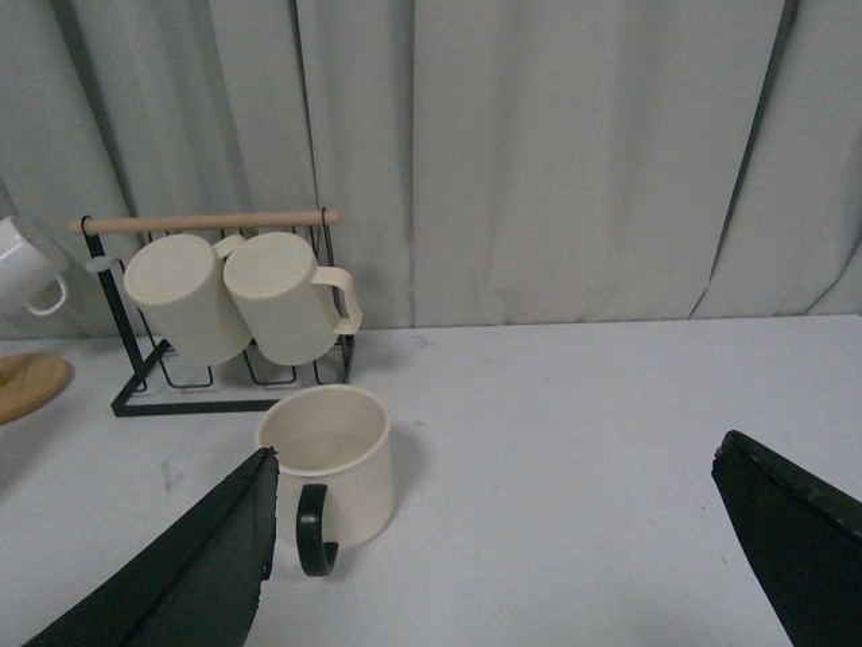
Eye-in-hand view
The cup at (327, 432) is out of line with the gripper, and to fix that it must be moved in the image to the right.
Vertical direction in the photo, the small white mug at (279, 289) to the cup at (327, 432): down.
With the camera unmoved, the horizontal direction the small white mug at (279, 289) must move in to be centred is right.
